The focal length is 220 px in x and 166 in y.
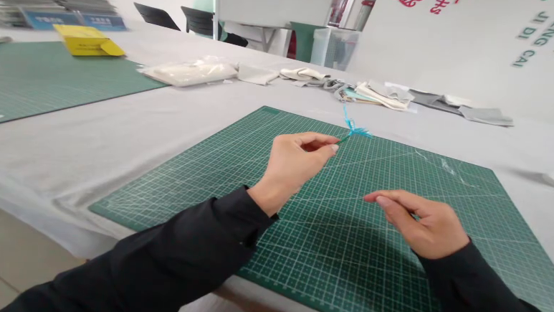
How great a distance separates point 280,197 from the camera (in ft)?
0.773

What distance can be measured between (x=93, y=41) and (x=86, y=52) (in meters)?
0.056

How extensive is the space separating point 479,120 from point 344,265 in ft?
3.066

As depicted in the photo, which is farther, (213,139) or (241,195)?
(213,139)

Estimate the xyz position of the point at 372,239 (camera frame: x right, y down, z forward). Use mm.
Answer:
(129, 146, 307)

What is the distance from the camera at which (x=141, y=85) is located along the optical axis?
64.0cm

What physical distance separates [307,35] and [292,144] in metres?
2.264

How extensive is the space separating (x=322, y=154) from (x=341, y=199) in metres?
0.153

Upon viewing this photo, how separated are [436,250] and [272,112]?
0.499m

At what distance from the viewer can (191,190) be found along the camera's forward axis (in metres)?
0.353

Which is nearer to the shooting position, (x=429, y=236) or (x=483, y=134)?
(x=429, y=236)

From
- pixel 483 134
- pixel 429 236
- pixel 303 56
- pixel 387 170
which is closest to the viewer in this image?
pixel 429 236

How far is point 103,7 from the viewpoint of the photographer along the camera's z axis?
1109 millimetres

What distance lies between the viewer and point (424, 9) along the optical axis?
1850 mm

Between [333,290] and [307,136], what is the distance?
219 mm

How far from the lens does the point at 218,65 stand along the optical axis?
2.396ft

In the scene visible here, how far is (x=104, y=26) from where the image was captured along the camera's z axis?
113.9cm

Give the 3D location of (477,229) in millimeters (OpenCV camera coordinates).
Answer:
(319, 153, 342)

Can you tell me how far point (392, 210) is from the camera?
0.248 m

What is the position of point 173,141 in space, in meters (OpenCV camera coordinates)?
(-0.193, -0.039, 0.441)

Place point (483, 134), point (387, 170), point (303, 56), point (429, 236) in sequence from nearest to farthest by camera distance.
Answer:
point (429, 236) < point (387, 170) < point (483, 134) < point (303, 56)

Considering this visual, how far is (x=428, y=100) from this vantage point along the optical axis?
866mm

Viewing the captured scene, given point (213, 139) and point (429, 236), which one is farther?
point (213, 139)
